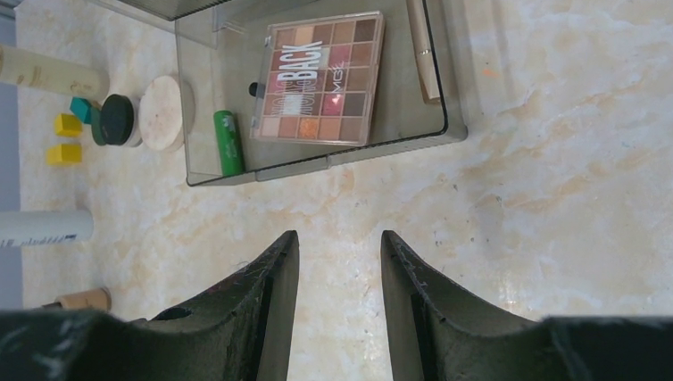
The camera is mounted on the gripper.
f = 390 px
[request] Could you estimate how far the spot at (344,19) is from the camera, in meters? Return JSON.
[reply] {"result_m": 0.297}
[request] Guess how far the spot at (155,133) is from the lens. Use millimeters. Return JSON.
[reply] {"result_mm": 443}
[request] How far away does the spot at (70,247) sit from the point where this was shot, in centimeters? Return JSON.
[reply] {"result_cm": 58.4}
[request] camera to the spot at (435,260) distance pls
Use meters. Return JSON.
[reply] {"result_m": 0.272}
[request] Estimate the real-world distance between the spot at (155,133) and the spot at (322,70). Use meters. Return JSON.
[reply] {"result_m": 0.242}
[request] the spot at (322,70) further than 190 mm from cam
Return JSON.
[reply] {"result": true}
